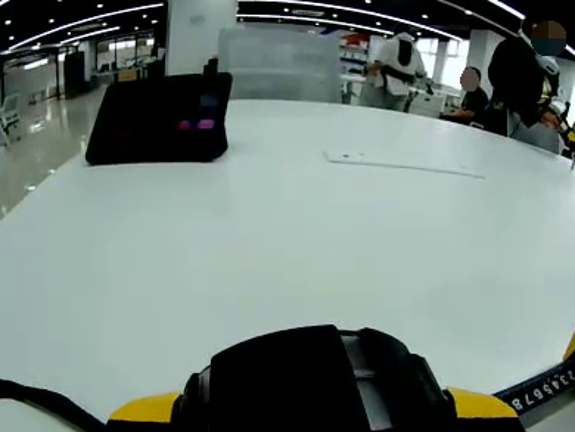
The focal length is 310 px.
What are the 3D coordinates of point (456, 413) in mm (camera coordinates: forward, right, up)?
(67, 48, -56)

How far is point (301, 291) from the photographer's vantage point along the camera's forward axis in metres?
0.215

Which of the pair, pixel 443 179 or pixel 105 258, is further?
pixel 443 179

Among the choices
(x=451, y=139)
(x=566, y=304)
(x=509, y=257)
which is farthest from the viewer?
(x=451, y=139)

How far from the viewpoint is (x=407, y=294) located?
216mm

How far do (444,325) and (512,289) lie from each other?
98 millimetres

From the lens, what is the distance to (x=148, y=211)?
30.6 cm

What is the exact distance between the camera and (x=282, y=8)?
5.466m

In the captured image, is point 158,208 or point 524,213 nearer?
point 158,208

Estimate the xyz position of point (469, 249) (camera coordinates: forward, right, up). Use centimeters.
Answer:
(27.6, 18.3, -3.1)

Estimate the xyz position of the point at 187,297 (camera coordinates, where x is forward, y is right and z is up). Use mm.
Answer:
(205, -70, -54)

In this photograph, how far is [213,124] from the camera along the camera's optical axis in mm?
437

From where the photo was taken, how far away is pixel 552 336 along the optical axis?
16.9 centimetres

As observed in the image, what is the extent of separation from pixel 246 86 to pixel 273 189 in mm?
828

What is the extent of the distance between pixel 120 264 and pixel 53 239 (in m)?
0.108

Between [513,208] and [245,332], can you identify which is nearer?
[245,332]

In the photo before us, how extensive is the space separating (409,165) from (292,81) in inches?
29.40

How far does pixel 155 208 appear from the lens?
314 mm

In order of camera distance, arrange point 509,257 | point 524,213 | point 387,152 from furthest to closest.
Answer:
point 387,152 > point 524,213 > point 509,257

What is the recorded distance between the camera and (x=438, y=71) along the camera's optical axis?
541.4 cm

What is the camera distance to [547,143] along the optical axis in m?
1.145

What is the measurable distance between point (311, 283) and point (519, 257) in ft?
0.786

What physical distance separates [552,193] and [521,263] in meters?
0.433
